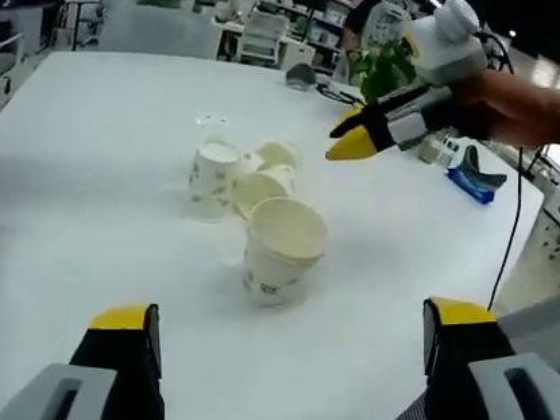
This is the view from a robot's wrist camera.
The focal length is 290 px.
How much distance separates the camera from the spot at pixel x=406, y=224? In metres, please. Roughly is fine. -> 0.50 metres.
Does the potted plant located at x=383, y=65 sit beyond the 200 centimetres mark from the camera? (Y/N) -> N
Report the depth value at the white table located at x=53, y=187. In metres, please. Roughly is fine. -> 0.30 metres.
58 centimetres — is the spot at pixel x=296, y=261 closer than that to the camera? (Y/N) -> Y
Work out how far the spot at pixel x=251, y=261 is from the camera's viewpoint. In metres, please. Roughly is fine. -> Close to 0.25 metres.
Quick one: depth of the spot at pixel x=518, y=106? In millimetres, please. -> About 181 millimetres.
